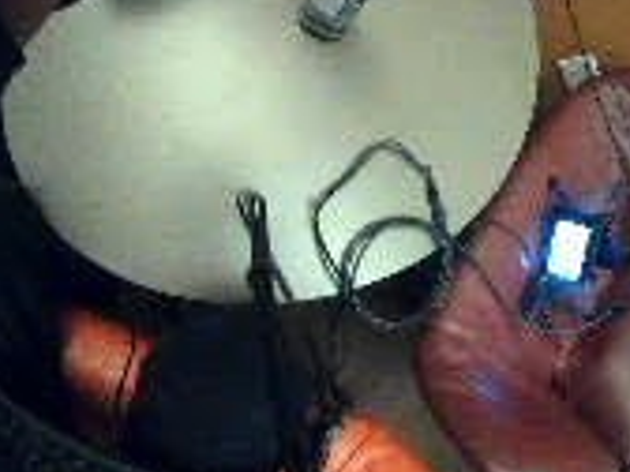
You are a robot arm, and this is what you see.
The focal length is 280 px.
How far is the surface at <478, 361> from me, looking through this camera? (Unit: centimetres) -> 32.9 cm
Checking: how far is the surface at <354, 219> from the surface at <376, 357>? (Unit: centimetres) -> 98.2 cm
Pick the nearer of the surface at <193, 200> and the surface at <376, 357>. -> The surface at <193, 200>
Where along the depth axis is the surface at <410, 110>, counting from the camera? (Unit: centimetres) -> 34.5 cm
